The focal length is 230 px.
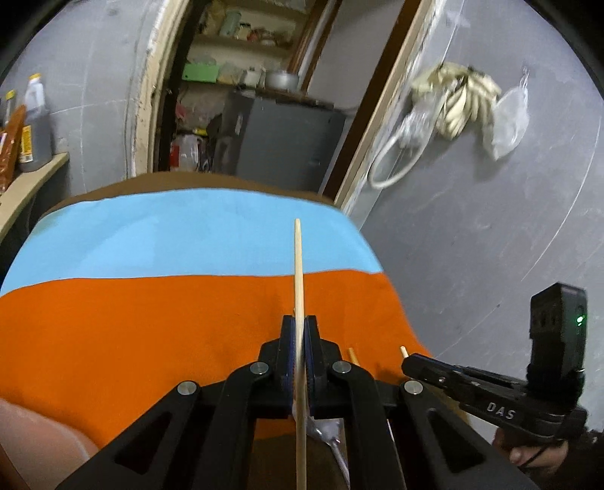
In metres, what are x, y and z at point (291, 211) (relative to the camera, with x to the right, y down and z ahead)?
(-0.010, -0.077, 0.344)

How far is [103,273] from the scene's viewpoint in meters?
0.163

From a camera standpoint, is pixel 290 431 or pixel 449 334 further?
pixel 449 334

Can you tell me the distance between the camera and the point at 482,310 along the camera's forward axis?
1.660 feet

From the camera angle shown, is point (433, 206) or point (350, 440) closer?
point (350, 440)

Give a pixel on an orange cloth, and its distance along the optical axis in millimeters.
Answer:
[151,339], 150 millimeters

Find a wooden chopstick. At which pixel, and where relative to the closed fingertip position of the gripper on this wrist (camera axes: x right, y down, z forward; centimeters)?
(298, 263), offset (0.0, -3.4, 1.3)

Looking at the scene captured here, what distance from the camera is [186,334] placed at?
16.7cm

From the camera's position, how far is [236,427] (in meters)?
0.051

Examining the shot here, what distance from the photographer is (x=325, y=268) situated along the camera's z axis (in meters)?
0.286

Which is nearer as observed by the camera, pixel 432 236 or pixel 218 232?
pixel 218 232

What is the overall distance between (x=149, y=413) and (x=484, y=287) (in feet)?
2.398

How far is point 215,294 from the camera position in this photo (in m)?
0.203

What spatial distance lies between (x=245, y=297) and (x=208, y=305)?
3.7cm

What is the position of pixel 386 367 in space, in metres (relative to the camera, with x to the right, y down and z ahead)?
(0.091, 0.108, 0.212)

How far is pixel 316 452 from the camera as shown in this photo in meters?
0.128

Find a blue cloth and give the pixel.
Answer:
[170, 233]

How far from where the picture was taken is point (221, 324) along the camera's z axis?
186 millimetres

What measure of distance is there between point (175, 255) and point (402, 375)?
10.56 inches

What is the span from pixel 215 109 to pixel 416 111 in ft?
4.951
